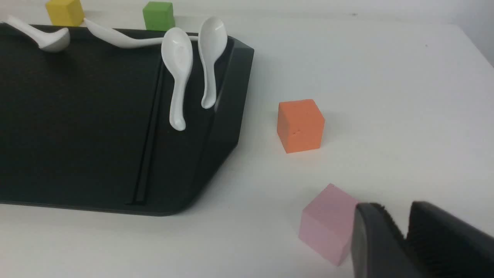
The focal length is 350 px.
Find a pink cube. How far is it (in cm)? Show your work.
Pixel: (327, 223)
Edges: (314, 249), (349, 195)
Span in the image = sqrt((349 - 314)^2 + (249 - 195)^2) = 64 px
Physical span ≈ 4.8 cm
Distance from the camera = focal length * physical span / span in the image = 350 * 4.8 / 64 = 26.2 cm
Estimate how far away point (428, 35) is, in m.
0.525
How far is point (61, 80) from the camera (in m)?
0.409
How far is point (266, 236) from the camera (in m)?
0.272
